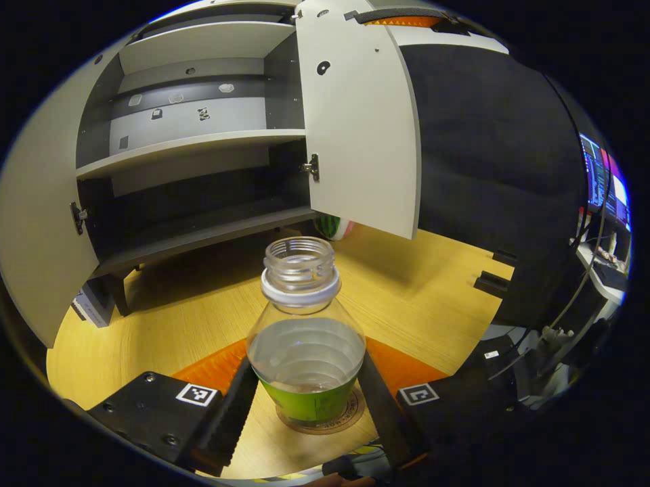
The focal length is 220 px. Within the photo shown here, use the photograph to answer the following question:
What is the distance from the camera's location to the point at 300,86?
0.361 m

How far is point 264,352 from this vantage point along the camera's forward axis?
0.306ft

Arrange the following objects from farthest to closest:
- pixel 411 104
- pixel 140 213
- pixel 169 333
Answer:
pixel 140 213, pixel 169 333, pixel 411 104

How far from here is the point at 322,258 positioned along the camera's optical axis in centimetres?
9.6

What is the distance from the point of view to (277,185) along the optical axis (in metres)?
0.562

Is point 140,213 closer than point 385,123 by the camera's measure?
No

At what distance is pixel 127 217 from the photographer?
0.380 metres

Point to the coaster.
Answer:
(347,415)

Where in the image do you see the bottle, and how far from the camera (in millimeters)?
[306, 352], 91 millimeters

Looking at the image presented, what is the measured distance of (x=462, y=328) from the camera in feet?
0.812

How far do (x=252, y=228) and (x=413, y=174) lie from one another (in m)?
0.270

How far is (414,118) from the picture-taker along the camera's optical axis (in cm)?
20.0

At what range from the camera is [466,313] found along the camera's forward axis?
274 mm

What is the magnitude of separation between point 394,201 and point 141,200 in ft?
1.874

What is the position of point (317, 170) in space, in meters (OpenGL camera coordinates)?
(-0.011, 0.149, -0.370)

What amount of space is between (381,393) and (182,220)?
1.747 feet

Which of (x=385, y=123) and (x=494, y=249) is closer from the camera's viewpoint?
(x=385, y=123)

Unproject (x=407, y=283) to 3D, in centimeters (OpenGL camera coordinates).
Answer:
(14.8, -8.1, -36.3)

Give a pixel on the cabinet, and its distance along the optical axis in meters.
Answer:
(193, 169), 0.459 meters
